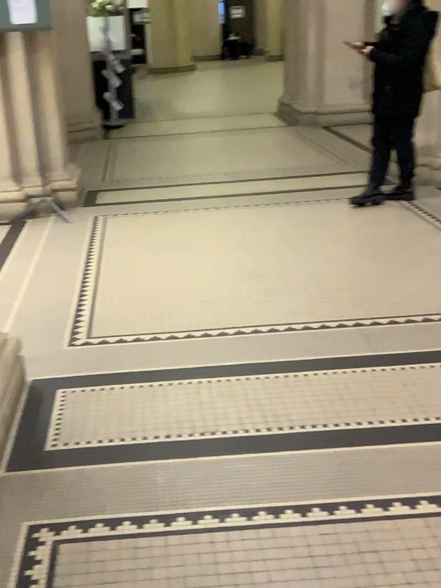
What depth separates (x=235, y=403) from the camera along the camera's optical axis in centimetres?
302

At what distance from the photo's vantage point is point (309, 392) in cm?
309

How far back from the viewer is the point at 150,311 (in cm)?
397

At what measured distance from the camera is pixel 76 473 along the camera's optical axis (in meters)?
2.58

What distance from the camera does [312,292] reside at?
4129 mm

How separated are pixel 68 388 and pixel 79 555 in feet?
3.54

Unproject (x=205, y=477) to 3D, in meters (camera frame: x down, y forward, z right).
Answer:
(0.59, 2.53, -0.05)

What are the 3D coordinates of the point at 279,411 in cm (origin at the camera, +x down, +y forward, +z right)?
(43, 295, 22)

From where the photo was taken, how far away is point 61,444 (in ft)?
9.02

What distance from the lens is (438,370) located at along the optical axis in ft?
10.7

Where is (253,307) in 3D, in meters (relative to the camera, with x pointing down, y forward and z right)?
(0.07, 3.97, 0.17)

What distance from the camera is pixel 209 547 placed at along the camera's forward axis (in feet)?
7.19

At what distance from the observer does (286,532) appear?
2.24 meters
